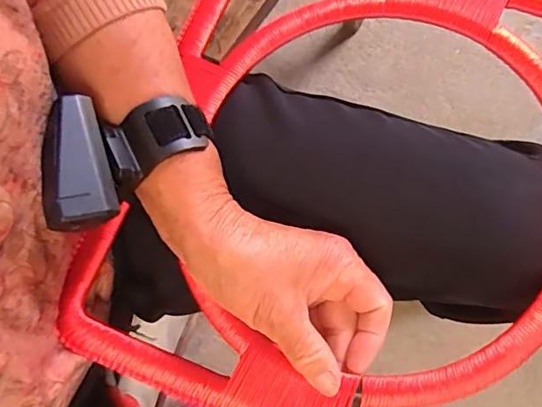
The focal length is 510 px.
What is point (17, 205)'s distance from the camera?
0.267 metres

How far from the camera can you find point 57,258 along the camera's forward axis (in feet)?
1.024

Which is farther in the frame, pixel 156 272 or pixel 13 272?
pixel 156 272

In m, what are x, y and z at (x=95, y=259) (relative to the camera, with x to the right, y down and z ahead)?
(-0.112, 0.037, 0.345)

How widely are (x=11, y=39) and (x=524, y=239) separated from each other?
294mm

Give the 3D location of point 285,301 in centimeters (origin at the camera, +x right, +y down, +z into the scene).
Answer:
(0.9, 5.4, 28.4)

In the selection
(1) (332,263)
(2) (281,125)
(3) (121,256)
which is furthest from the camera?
(3) (121,256)

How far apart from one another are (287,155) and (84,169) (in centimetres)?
12.0

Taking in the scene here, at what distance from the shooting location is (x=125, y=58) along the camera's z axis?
0.301m

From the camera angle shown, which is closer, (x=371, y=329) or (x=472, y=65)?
(x=371, y=329)

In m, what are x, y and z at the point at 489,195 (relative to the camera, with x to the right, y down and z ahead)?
(0.135, -0.005, 0.306)

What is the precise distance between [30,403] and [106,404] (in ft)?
0.604

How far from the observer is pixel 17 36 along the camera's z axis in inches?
10.04

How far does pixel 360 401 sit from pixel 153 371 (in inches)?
5.06

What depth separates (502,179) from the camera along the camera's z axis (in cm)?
30.8

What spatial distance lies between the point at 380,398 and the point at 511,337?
8.6 cm

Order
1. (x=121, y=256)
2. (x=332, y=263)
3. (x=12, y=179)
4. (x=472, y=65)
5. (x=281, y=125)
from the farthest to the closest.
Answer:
(x=472, y=65) > (x=121, y=256) > (x=281, y=125) > (x=332, y=263) > (x=12, y=179)

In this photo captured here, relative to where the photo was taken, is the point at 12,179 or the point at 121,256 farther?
the point at 121,256

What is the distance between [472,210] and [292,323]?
12.9cm

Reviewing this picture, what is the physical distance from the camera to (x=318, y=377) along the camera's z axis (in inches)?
11.69

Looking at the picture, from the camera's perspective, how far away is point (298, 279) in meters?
0.288

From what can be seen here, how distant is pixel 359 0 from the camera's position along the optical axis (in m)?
0.362

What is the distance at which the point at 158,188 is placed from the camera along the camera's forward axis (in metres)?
0.294
